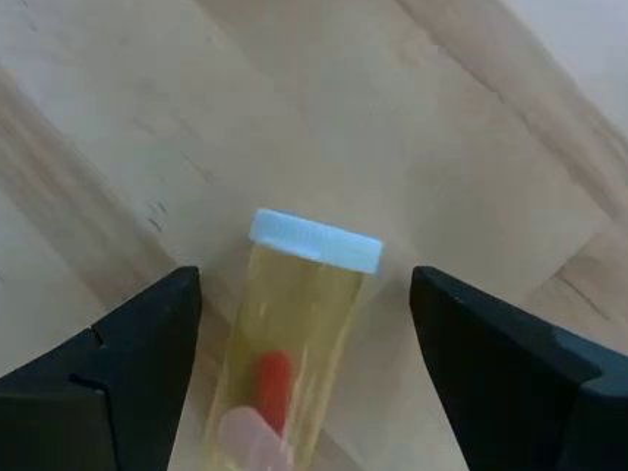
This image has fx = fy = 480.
Find the real distance, not the image one, between the white cap located at (316,239) and the yellow medicine bottle located at (302,323). [centimetres] Answer: 1.9 cm.
Longest visible extent of the white cap? [centimetres] Answer: 2.9 cm.
Say the depth of the yellow medicine bottle. [centimetres] Answer: 10.3 cm.
